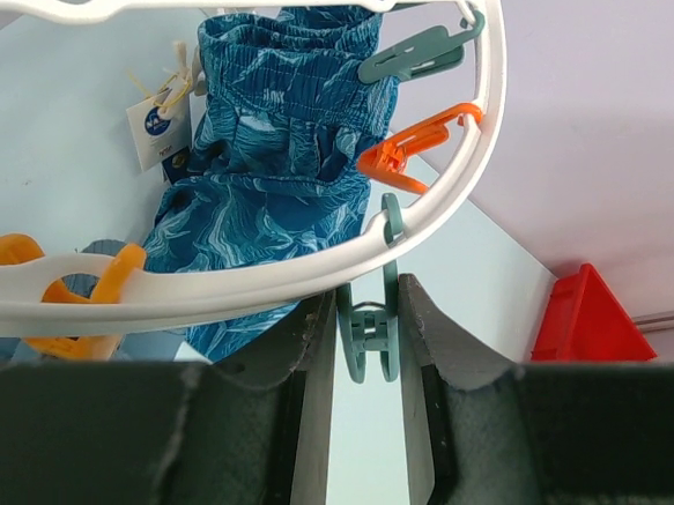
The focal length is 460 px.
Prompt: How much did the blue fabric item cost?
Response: Can't tell from the photo

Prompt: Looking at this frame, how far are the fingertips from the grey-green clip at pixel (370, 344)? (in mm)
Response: 20

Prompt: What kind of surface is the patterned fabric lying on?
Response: A plain, pale surface

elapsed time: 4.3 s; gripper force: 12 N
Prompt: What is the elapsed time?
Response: 4.3 s

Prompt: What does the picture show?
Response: A dark gripper reaches for a grey-green clip on a curved white plastic frame that also holds orange clips, with blue patterned fabric and a red object beyond it.

